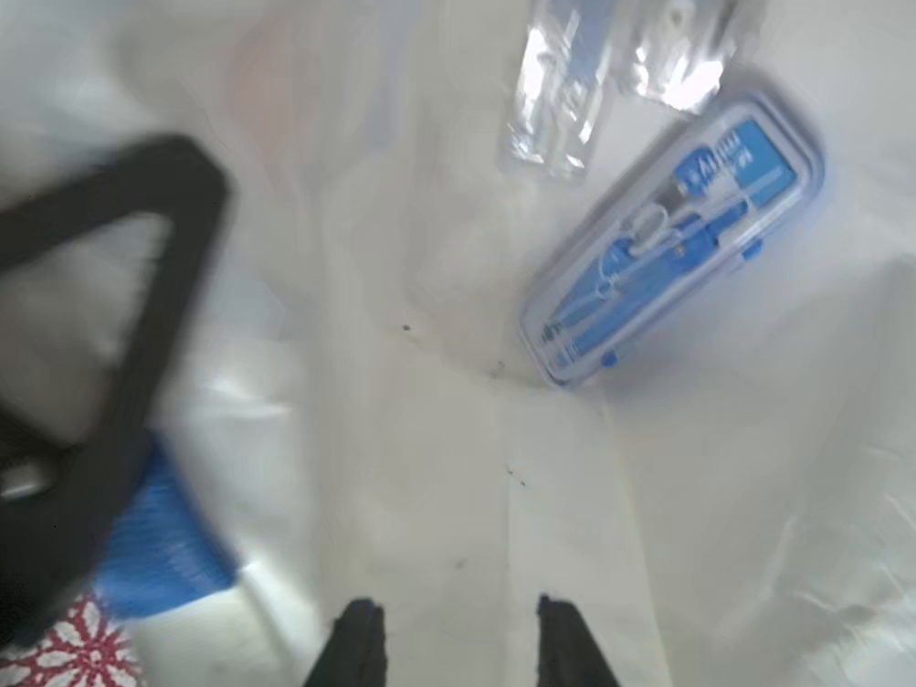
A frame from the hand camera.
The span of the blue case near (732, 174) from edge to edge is 0.050 metres.
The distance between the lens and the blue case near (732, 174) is 0.233 metres.
